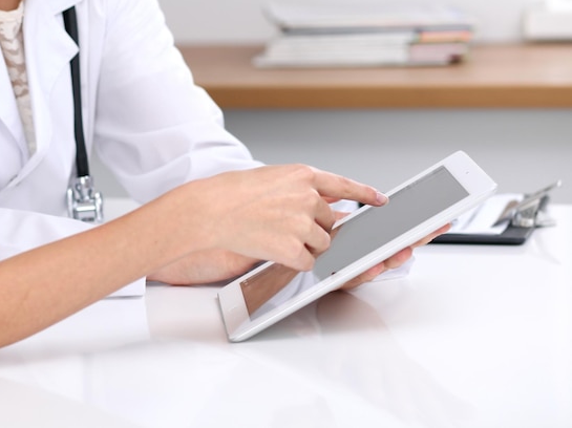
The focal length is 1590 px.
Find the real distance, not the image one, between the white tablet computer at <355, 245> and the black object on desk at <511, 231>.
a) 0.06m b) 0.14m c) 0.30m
c
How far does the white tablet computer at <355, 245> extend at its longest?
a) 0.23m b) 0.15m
a
